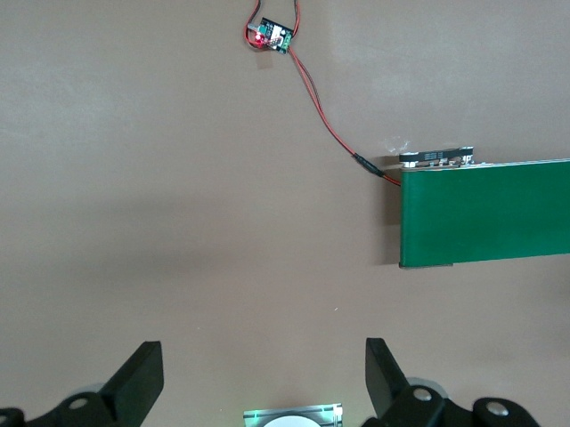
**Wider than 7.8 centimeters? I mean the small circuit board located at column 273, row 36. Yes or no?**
no

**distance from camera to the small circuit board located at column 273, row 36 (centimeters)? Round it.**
The small circuit board located at column 273, row 36 sits about 50 centimeters away.

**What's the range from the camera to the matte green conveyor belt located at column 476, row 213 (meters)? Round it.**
It's about 0.52 meters away.

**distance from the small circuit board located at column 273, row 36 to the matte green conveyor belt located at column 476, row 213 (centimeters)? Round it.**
Estimated: 40 centimeters.

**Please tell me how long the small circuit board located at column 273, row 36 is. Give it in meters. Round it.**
Estimated 0.05 meters.

